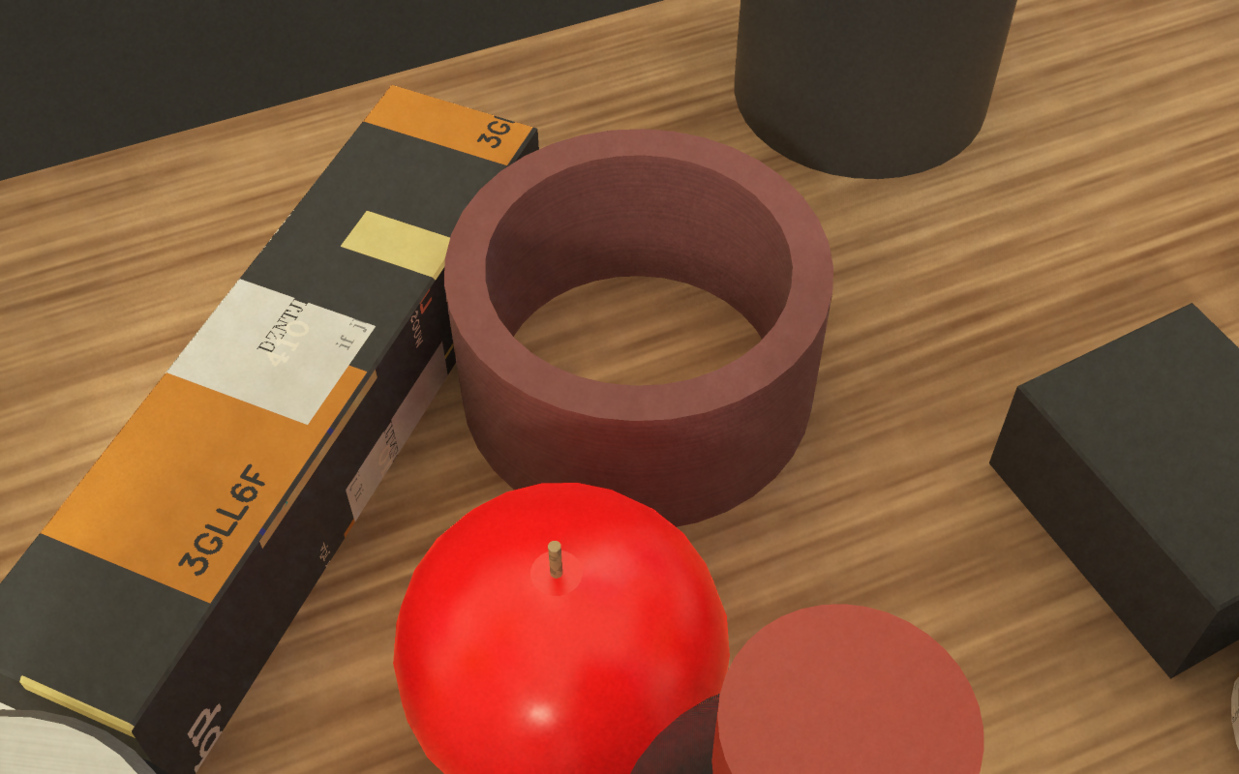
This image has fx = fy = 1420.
**Question:** Estimate depth: the box at (1141,479). I need it in cm. Return JSON.
**Answer:** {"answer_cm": 32.7}

**Question:** Please report the distance between the lens and the surface at (106,423). I need it in cm. Return JSON.
**Answer:** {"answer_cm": 38.1}

**Question:** Give me the range from the camera to the surface at (439,150). I need it in cm. Return JSON.
**Answer:** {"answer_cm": 38.6}

**Question:** Measured from the camera, is the surface at (783,516) farther than the surface at (936,761)? Return JSON.
**Answer:** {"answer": true}

**Question:** Camera-to-surface at (430,289) range? I need it in cm. Return JSON.
**Answer:** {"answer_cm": 35.8}

